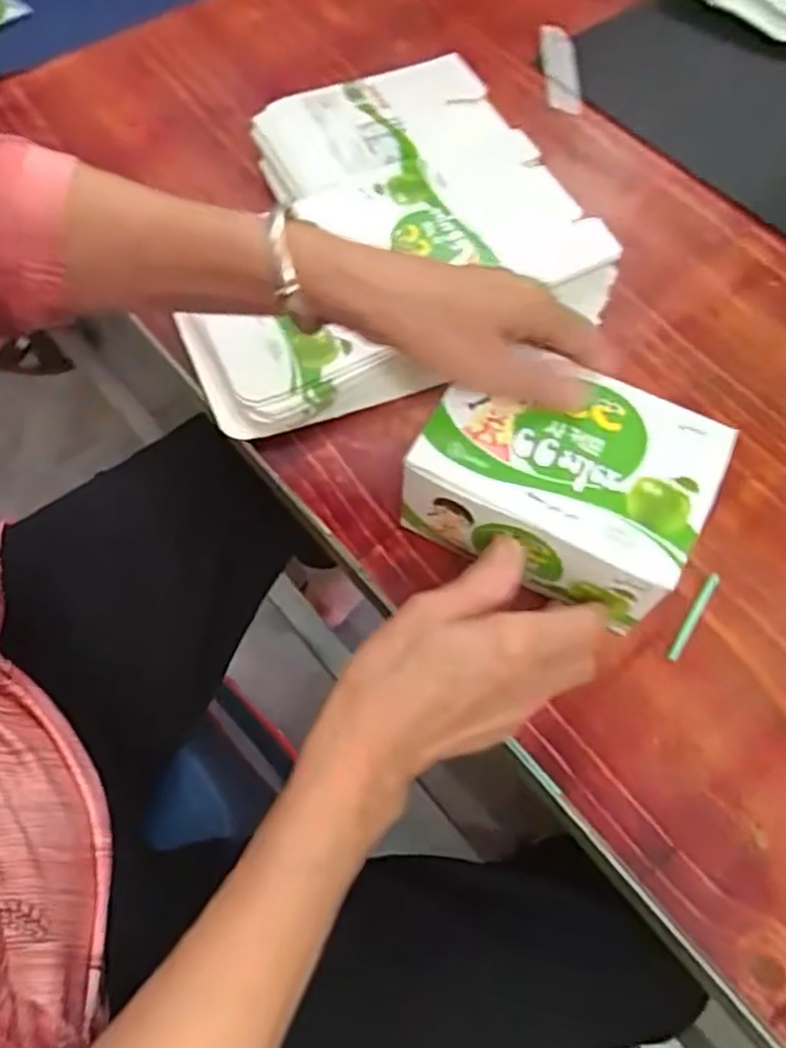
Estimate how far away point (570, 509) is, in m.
0.356
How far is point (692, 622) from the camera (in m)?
0.406
